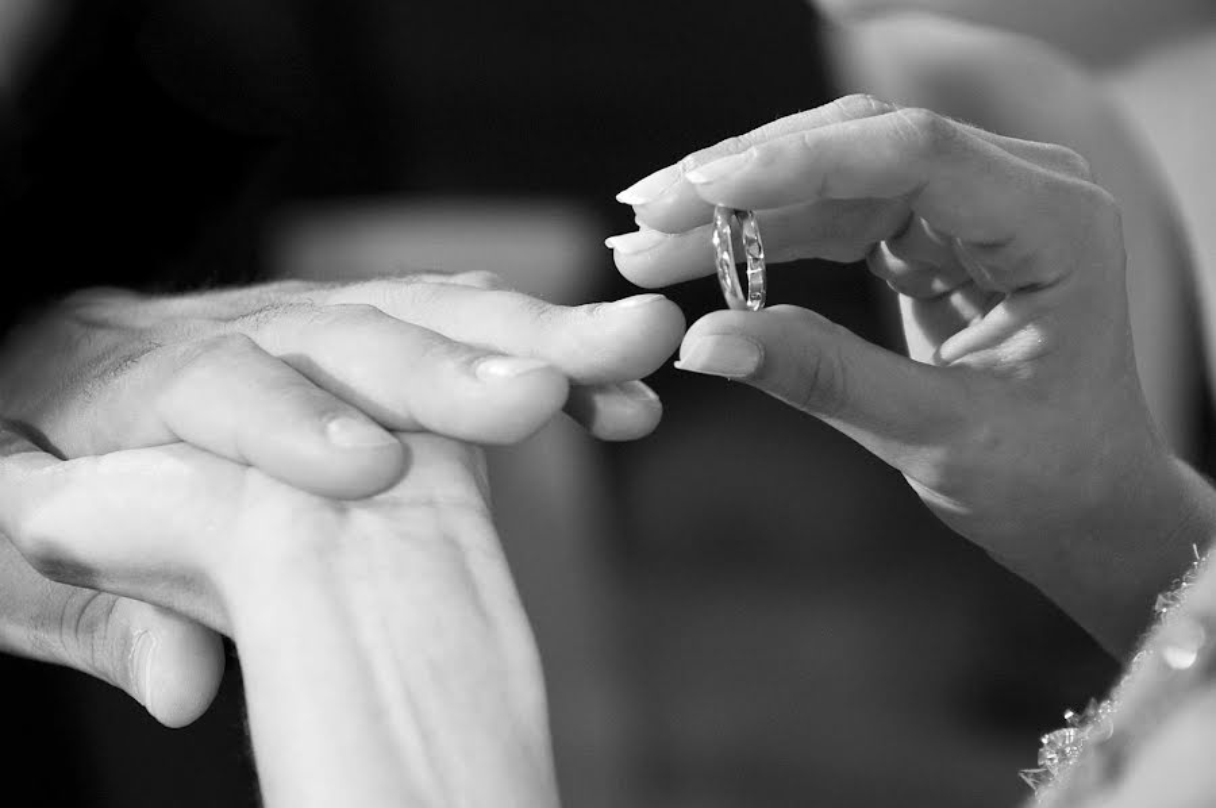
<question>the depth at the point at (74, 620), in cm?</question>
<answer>38.7 centimeters or so.</answer>
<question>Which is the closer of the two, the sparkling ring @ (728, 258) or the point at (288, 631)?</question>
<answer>The nearer one is the point at (288, 631).</answer>
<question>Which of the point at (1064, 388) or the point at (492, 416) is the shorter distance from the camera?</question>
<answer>The point at (492, 416) is in front.</answer>
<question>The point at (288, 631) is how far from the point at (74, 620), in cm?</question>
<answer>Estimated: 9.8 centimeters.</answer>
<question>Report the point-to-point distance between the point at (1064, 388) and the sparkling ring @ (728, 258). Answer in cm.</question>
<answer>It comes to 9.0 centimeters.</answer>
